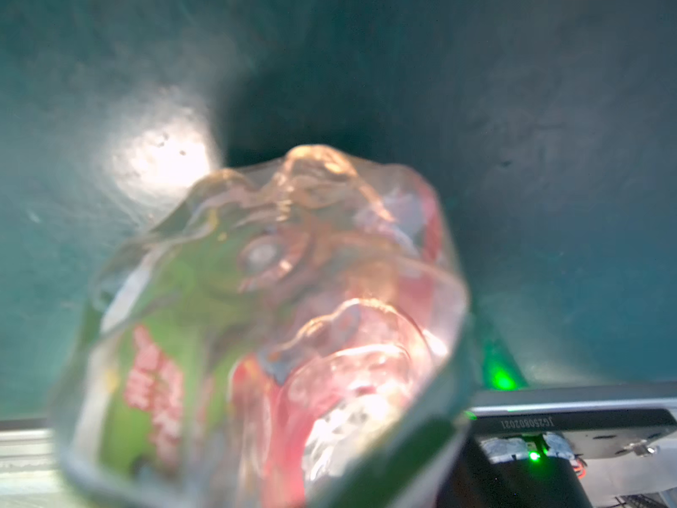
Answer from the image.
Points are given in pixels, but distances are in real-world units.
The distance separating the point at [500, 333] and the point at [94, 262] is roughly 0.152 meters.
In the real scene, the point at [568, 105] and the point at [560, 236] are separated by 0.041 meters, point to point.
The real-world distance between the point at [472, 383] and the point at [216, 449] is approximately 0.135 meters.
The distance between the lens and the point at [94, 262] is 0.086 meters.
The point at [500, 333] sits 0.125 meters from the camera.
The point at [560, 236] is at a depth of 0.089 meters.
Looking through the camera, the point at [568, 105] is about 0.062 meters away.
